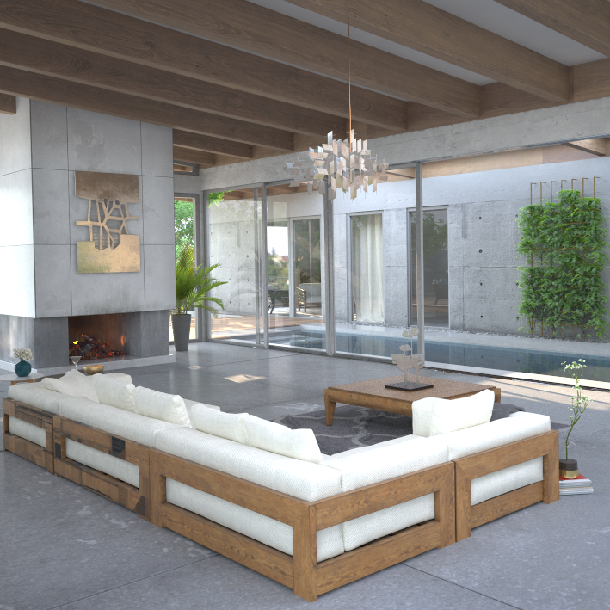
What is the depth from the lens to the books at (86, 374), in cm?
704.5
